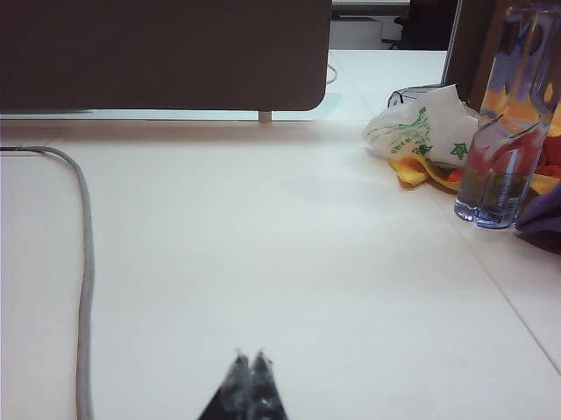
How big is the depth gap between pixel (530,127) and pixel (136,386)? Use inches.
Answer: 4.2 inches
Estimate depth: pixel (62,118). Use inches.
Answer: 26.6 inches
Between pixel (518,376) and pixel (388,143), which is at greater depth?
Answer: pixel (388,143)
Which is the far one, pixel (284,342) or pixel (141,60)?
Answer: pixel (141,60)
